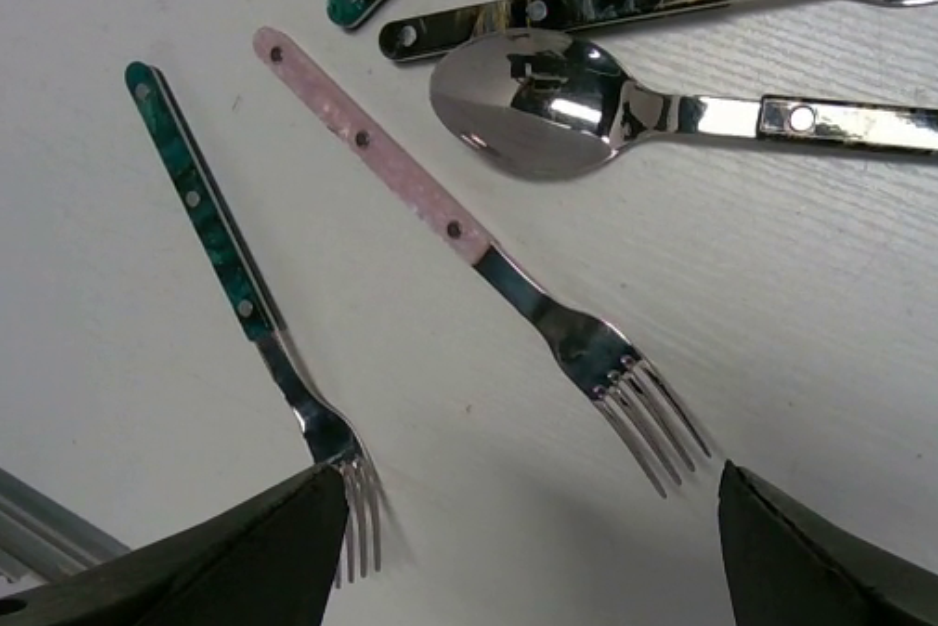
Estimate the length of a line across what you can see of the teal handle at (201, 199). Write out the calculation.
Real size ≈ 11.5 cm
Edges: (136, 61), (265, 333)
Size in pixels = √((265 − 136)² + (333 − 61)²) = 301 px
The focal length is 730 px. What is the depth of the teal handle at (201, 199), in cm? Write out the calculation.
Distance from the camera = focal length × real size ÷ size in pixels = 730 × 11.5 ÷ 301 = 27.9 cm
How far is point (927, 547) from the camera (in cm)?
22.5
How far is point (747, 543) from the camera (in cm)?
12.9
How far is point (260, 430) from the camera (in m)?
0.296
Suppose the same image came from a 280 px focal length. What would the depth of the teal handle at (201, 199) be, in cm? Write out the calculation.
Distance from the camera = focal length × real size ÷ size in pixels = 280 × 11.5 ÷ 301 = 10.7 cm
